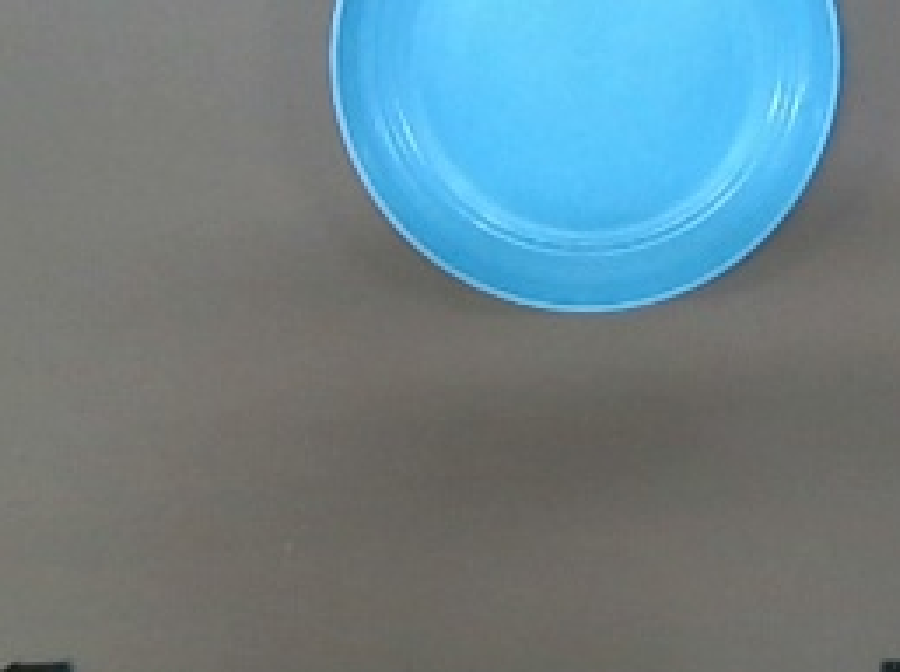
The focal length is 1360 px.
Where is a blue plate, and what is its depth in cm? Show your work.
Position in the image: (583, 26)
Edges: (334, 57), (838, 57)
Apparent size = 838 − 334 = 504 px
Real size ≈ 19.6 cm
Depth = focal length × real size / apparent size = 1360 × 19.6 / 504 = 52.9 cm
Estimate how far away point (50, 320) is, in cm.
57.5
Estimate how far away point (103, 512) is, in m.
0.59
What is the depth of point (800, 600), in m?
0.59
